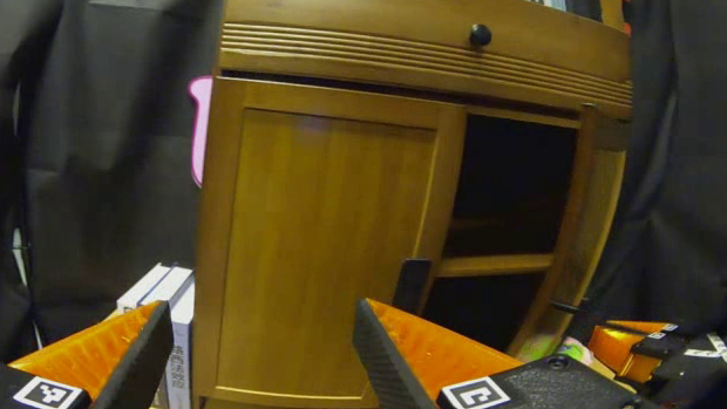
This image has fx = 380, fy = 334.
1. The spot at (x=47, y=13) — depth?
407mm
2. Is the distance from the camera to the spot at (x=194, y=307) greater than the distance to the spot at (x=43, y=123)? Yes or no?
no
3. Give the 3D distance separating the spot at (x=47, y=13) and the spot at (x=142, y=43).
212mm
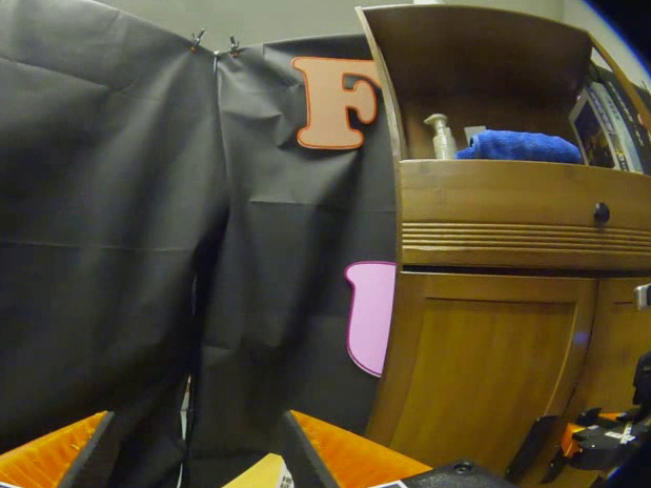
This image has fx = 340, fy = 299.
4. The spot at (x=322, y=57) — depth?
942mm
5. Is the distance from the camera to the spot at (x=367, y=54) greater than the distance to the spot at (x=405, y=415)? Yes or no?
yes
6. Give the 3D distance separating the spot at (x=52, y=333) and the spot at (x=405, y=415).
518mm
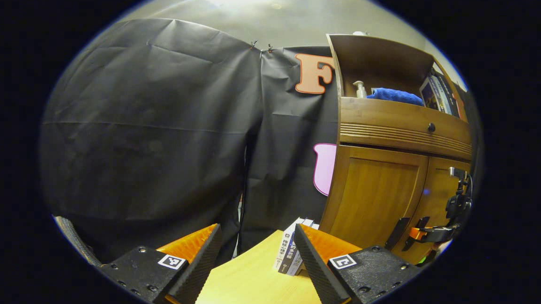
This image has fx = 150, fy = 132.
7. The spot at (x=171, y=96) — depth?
404mm
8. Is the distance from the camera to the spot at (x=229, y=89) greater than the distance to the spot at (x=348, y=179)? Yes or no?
yes
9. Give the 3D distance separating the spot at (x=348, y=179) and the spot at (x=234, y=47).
930mm
